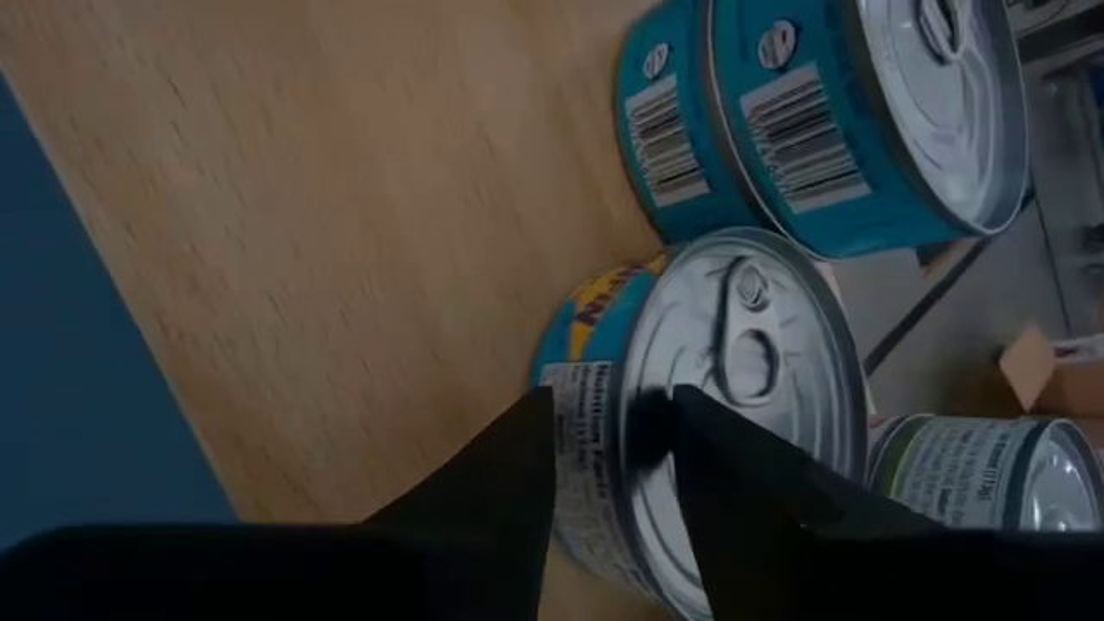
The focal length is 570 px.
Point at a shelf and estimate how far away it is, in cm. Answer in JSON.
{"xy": [311, 225], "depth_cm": 10.0}
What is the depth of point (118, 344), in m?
0.084
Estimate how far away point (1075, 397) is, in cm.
279.4
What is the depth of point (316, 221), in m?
0.101
